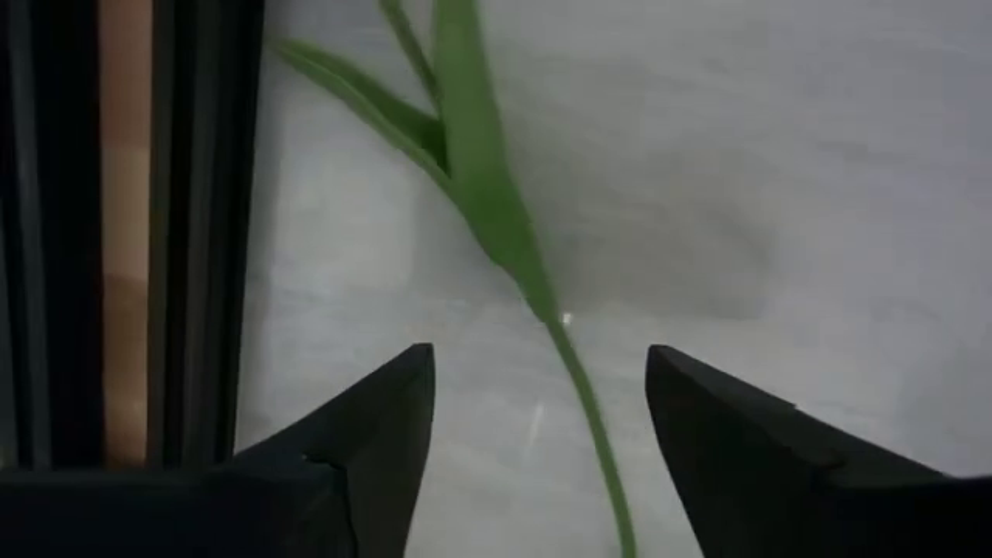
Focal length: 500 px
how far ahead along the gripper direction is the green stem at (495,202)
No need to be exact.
Looks like 5 cm.
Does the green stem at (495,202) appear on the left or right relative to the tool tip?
From what I can see, left.
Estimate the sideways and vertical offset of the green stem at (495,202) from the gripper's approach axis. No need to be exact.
Shift 1 cm left and 3 cm up.
